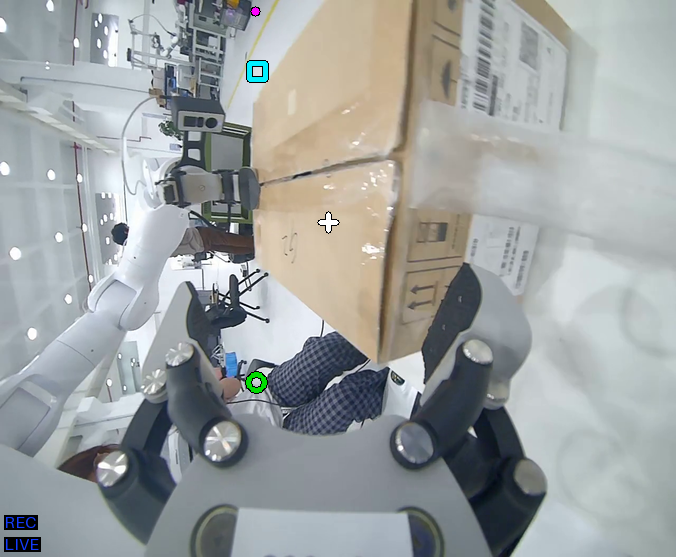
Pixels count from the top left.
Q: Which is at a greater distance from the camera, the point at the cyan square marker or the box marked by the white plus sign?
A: the point at the cyan square marker
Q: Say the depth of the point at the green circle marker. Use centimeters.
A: about 103.7 centimetres
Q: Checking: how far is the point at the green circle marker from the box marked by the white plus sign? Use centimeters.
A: about 102.9 centimetres
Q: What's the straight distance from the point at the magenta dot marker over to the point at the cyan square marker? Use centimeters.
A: about 100.1 centimetres
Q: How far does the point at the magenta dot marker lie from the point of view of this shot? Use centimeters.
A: about 315.5 centimetres
